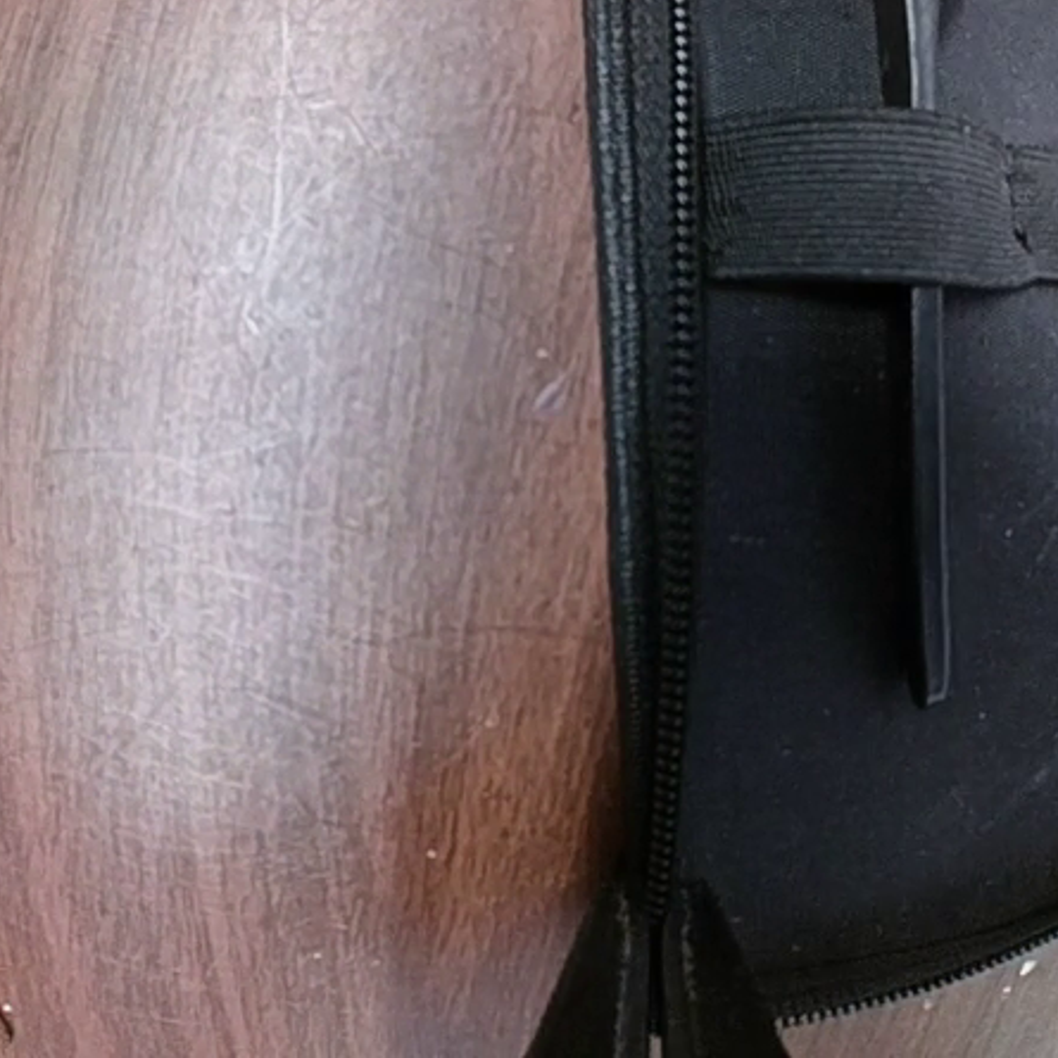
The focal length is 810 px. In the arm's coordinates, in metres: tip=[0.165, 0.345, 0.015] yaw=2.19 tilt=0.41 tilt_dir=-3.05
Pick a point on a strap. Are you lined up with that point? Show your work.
Strap: at (823, 196)
Where the gripper would land: (648, 900)
Gap right in the image ≈ 0.018 m
Gap up in the image ≈ 0.085 m
Image right, in the arm's axes = (cos(yaw), sin(yaw)) = (cos(2.19), sin(2.19)) = (-0.580, 0.814)
Image up, in the arm's axes = (-sin(yaw), cos(yaw)) = (-0.814, -0.580)
Move = gap right × image right + gap up × image up = 0.018 × (-0.580, 0.814) + 0.085 × (-0.814, -0.580) = (-0.080, -0.035) m
New position = tip + move = (0.165, 0.345) + (-0.080, -0.035) = (0.085, 0.310) m
Length of the move = √((-0.080)² + (-0.035)²) = 0.087 m
Lined up (within 0.02 m)? 0.087 ≥ 0.02, so no
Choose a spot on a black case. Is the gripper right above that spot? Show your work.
Black case: at (997, 212)
Where the gripper would land: (648, 900)
Gap right in the image ≈ 0.043 m
Gap up in the image ≈ 0.087 m
Image right, in the arm's axes = (cos(yaw), sin(yaw)) = (cos(2.19), sin(2.19)) = (-0.580, 0.814)
Image up, in the arm's axes = (-sin(yaw), cos(yaw)) = (-0.814, -0.580)
Move = gap right × image right + gap up × image up = 0.043 × (-0.580, 0.814) + 0.087 × (-0.814, -0.580) = (-0.096, -0.015) m
New position = tip + move = (0.165, 0.345) + (-0.096, -0.015) = (0.069, 0.330) m
Length of the move = √((-0.096)² + (-0.015)²) = 0.097 m
Lined up (within 0.02 m)? 0.097 ≥ 0.02, so no
